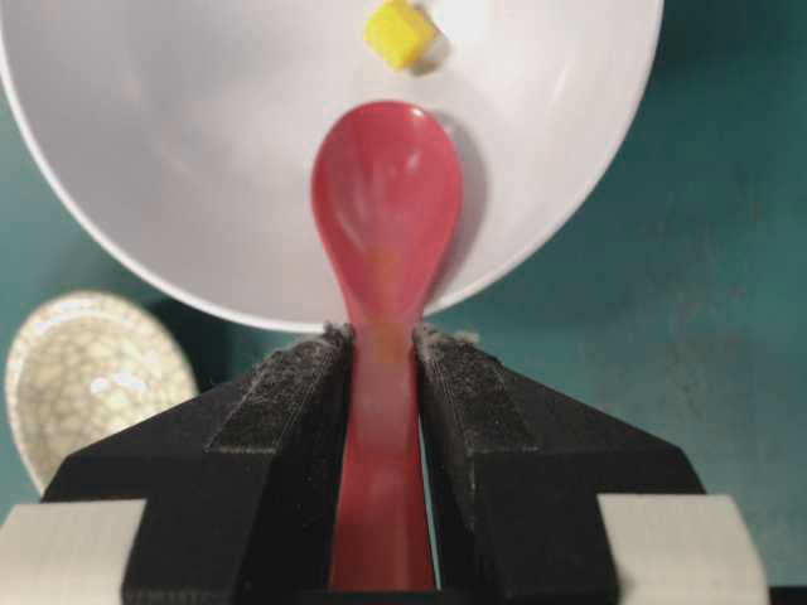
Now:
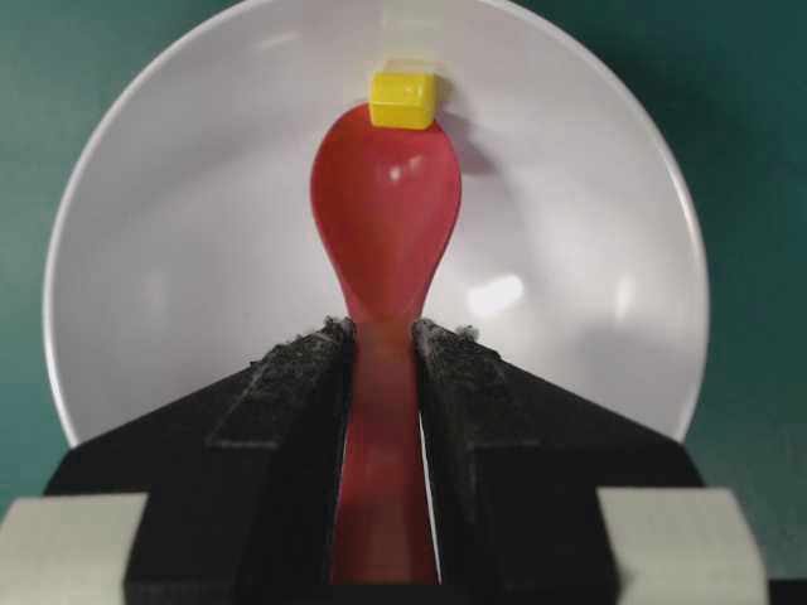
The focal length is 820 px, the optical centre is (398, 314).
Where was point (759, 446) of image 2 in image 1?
[733, 198]
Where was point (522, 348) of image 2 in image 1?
[501, 61]
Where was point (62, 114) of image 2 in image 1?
out of view
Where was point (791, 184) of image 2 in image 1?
out of view
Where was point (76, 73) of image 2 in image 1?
out of view
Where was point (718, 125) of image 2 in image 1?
out of view
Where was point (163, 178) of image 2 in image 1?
out of view
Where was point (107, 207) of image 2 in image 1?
out of view
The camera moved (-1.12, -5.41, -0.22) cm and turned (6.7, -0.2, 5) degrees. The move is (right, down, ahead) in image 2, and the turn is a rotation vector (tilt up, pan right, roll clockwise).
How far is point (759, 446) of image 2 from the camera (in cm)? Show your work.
In image 1: (733, 198)
Lens distortion: small
With the camera's turn undone = (733, 198) rotated by (-6.7, 0.2, -5) degrees = (725, 266)
Parallax in y = 266 − 446 = -180 px
Pixels from centre = 266 − 314 = -48 px
Depth = (focal length × move down − pixels from centre × move ahead) / parallax = (820 × (-5.41) − (-48) × (-0.22)) / (-180) = (-4436.2 − 10.56) / (-180) = -4446.76 / (-180) = 24.7 cm
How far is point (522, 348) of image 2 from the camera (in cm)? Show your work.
In image 1: (501, 61)
Lens distortion: small
With the camera's turn undone = (501, 61) rotated by (-6.7, 0.2, -5) degrees = (483, 155)
Parallax in y = 155 − 348 = -193 px
Pixels from centre = 155 − 314 = -159 px
Depth = (focal length × move down − pixels from centre × move ahead) / parallax = (820 × (-5.41) − (-159) × (-0.22)) / (-193) = (-4436.2 − 34.98) / (-193) = -4471.18 / (-193) = 23.2 cm
